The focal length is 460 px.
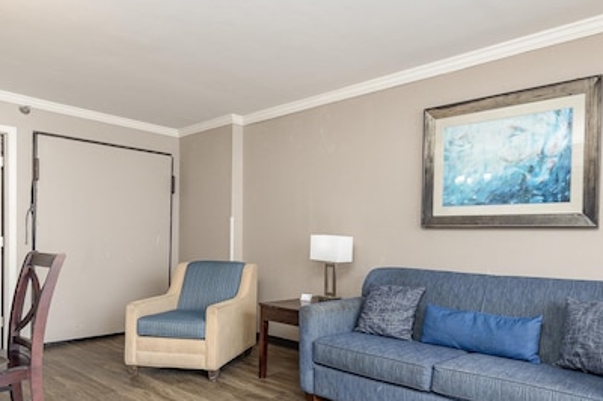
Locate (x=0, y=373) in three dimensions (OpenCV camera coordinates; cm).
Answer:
(-144, 84, 227)

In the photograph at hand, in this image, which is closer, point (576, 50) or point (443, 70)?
point (576, 50)

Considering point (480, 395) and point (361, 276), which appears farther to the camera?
point (361, 276)

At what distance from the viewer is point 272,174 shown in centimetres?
466

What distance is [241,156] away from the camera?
16.4ft

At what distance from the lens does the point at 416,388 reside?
7.56ft

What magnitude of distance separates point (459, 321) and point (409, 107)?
173 centimetres

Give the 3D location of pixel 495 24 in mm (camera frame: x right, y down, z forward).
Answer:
(1175, -1050, 2787)

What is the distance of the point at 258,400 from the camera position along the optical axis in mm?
2998

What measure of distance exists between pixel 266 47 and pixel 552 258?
2.33 m

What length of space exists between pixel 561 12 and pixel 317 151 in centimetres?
220

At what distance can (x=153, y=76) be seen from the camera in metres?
3.88

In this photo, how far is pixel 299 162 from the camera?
173 inches

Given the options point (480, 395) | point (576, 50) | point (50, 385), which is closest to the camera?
point (480, 395)

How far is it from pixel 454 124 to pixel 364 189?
927 millimetres

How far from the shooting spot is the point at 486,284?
2778 mm

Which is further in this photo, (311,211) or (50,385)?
(311,211)

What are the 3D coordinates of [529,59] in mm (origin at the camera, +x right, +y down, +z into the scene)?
(1478, -902, 2938)

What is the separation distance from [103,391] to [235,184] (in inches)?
93.1

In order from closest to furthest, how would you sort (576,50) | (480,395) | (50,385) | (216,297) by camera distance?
(480,395), (576,50), (50,385), (216,297)

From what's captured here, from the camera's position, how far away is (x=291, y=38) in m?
3.11

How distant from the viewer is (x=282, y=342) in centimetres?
438

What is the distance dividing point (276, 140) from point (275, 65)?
1.15 meters
